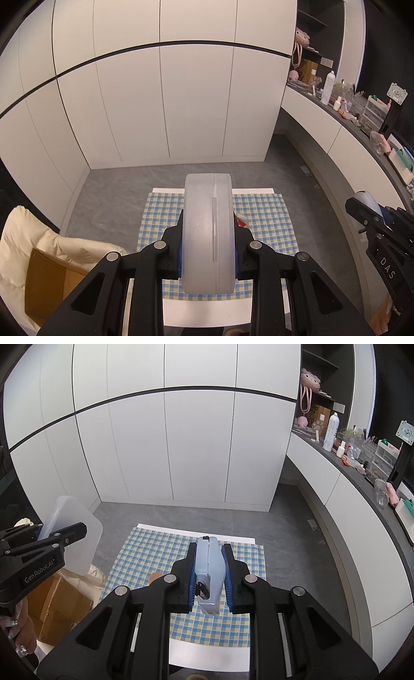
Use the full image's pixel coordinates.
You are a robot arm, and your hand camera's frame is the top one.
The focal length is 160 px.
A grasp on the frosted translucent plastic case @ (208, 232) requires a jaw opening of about 27 mm.
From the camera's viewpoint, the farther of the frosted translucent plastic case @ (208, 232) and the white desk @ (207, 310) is the white desk.
